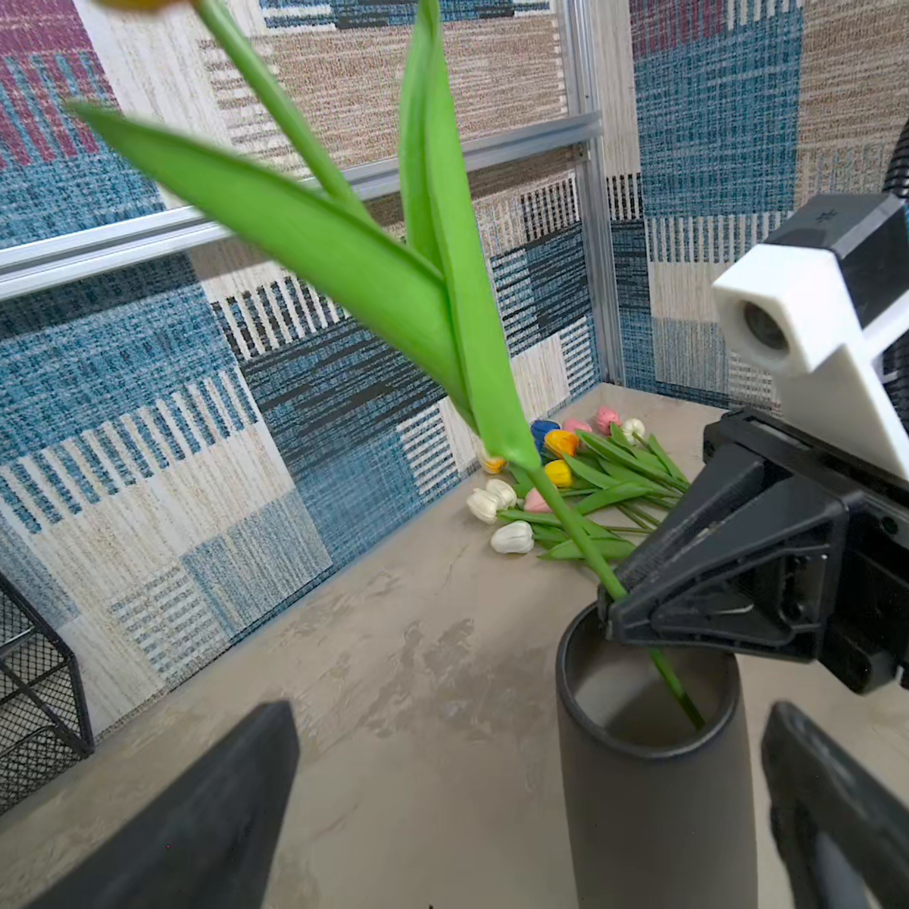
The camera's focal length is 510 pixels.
<question>alignment move for the dark grey cylindrical vase at (654,781)?</question>
<answer>right by 0.046 m and down by 0.085 m</answer>
<question>What forward distance along the approach axis separates the fingertips from the dark grey cylindrical vase at (654,781)?</question>
<answer>around 0.042 m</answer>
